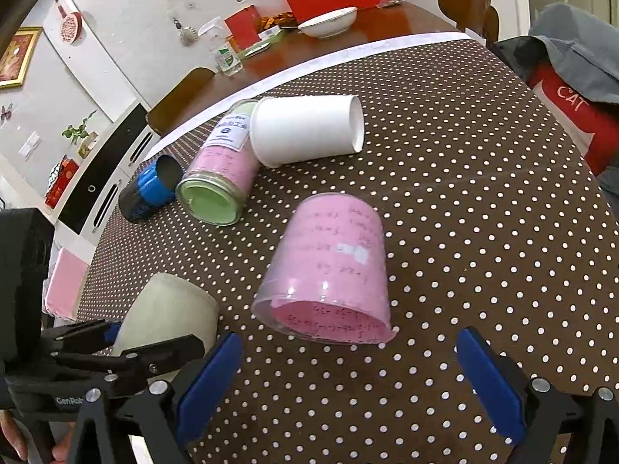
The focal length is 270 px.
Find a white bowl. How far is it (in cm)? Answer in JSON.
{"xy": [332, 25], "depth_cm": 49.3}
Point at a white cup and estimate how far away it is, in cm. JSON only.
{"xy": [293, 128], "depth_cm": 20.3}
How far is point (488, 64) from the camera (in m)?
0.260
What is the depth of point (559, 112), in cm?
34.6
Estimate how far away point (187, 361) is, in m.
0.128
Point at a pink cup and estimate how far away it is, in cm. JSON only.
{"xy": [325, 282], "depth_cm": 11.3}
